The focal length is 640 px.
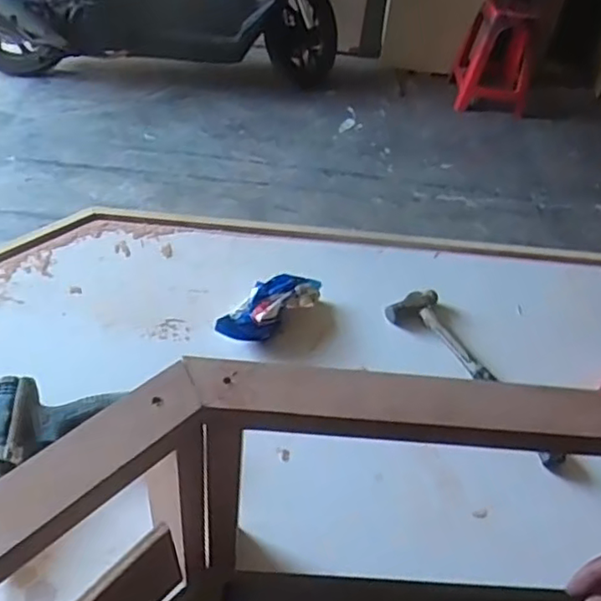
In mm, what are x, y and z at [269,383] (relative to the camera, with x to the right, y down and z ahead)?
(-23, 64, 491)

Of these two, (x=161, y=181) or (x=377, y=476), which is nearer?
(x=377, y=476)

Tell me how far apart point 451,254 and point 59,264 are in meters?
0.633

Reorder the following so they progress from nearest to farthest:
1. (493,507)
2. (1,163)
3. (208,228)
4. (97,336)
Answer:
1. (493,507)
2. (97,336)
3. (208,228)
4. (1,163)

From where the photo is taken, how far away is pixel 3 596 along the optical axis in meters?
0.633

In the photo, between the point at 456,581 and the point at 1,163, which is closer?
the point at 456,581

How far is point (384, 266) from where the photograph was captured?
1.063 m

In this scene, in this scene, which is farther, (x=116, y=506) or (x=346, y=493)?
(x=346, y=493)

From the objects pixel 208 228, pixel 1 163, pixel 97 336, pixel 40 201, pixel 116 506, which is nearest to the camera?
pixel 116 506

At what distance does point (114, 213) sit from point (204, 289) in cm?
23.5

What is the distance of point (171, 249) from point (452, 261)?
468 mm

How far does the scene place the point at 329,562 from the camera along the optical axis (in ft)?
2.445

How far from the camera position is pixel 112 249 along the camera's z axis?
101.3 centimetres

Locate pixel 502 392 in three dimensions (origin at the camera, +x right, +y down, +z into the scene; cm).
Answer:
(16.2, 7.4, 51.1)

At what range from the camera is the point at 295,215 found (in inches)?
103.06

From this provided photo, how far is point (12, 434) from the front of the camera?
2.316 feet

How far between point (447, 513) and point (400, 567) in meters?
0.083

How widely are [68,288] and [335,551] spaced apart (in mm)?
533

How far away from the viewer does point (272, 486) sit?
2.533ft

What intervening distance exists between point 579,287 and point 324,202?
1646mm

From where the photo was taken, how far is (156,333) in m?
0.898

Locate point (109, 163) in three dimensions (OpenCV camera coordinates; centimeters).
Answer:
(-79.8, -57.1, 266.5)

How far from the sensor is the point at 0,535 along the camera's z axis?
0.386 meters
